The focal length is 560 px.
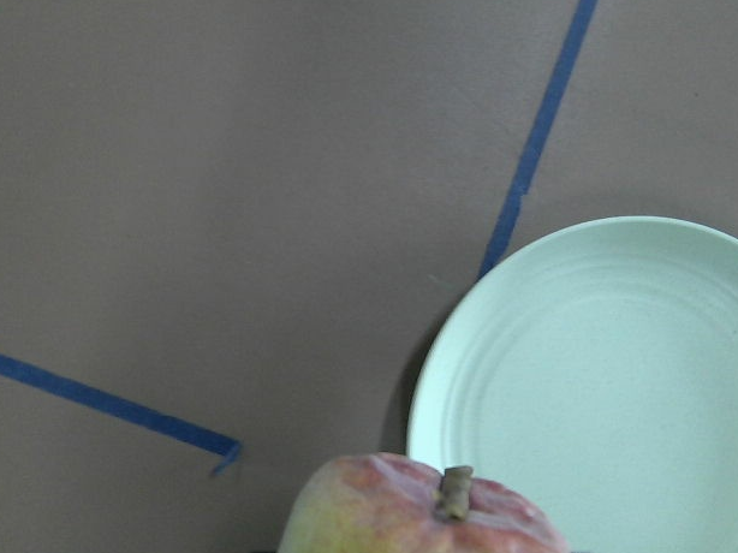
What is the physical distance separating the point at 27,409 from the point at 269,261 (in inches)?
5.66

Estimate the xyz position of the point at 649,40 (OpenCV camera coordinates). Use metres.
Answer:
(0.157, -0.133, 0.309)

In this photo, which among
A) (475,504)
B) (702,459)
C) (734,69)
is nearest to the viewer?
(475,504)

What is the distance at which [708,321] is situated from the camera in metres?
0.290

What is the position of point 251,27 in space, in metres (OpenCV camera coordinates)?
(-0.064, -0.135, 0.301)

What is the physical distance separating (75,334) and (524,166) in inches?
9.95

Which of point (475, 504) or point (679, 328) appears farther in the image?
point (679, 328)

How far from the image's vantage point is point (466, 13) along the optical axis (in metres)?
0.306

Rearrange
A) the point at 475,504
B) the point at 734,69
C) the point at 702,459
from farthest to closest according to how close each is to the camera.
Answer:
the point at 734,69 → the point at 702,459 → the point at 475,504

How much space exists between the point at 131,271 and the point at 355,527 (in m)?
0.207

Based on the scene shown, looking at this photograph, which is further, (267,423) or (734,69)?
(734,69)

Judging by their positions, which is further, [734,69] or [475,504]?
[734,69]

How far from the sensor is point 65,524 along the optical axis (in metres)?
0.281

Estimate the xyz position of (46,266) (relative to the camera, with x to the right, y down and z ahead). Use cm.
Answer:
(-16.7, -0.5, 28.8)

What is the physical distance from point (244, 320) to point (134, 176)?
96mm

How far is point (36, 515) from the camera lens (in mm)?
281

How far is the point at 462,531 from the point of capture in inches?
5.08

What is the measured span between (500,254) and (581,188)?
58mm

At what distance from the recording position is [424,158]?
29.9cm

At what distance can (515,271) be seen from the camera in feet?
0.893

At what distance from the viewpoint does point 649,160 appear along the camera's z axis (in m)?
0.304

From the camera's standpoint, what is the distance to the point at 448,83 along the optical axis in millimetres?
303

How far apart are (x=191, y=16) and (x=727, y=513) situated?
386 millimetres
